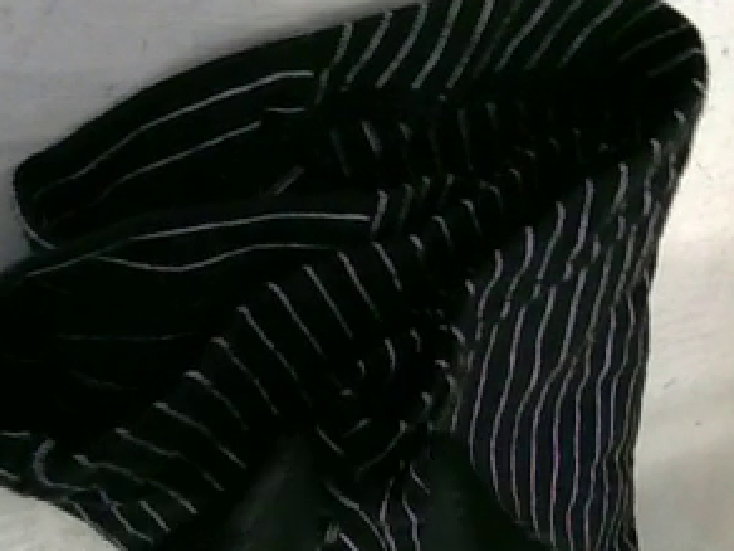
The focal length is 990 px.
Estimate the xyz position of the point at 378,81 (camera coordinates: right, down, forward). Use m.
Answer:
(0.002, -0.026, 0.137)

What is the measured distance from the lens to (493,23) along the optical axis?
139mm

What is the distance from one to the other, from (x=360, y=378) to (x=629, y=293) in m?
0.06

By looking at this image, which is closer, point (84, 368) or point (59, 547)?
point (84, 368)

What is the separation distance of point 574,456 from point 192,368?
90mm

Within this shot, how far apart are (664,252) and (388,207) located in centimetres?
8.7

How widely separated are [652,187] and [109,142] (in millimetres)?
83

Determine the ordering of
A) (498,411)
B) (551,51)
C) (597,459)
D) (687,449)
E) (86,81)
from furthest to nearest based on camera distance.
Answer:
(687,449), (597,459), (498,411), (551,51), (86,81)

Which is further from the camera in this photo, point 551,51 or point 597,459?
point 597,459

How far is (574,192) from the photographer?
0.485 ft

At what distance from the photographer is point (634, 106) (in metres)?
0.15

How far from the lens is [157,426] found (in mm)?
137

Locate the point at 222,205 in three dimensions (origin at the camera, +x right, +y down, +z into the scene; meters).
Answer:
(-0.019, -0.009, 0.133)

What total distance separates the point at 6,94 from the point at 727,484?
0.821ft

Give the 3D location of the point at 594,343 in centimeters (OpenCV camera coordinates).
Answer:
(4.2, 1.2, 17.8)

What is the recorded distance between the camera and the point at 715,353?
0.24m

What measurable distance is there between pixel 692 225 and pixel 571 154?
6.0 cm

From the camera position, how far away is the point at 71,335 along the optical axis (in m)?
0.13

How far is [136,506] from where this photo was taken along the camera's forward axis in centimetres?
14.2

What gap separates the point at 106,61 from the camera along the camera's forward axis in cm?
12.2

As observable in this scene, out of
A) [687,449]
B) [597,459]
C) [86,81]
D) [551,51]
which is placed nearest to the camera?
[86,81]

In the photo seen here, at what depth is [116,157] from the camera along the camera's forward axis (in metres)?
0.13

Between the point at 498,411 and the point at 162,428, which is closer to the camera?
the point at 162,428
